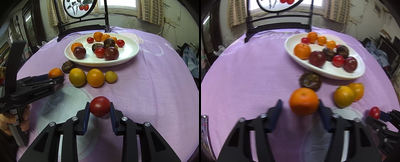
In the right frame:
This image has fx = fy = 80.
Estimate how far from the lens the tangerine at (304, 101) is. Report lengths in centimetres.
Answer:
9.1 centimetres.
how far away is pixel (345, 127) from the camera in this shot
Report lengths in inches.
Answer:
The depth is 2.4 inches.
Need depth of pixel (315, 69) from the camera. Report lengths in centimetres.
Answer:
The depth is 12.9 centimetres.
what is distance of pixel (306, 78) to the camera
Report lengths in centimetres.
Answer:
Roughly 13.7 centimetres from the viewpoint.
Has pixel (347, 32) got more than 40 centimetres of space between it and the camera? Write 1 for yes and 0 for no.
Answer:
1
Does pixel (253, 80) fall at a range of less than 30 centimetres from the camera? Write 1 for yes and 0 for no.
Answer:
1
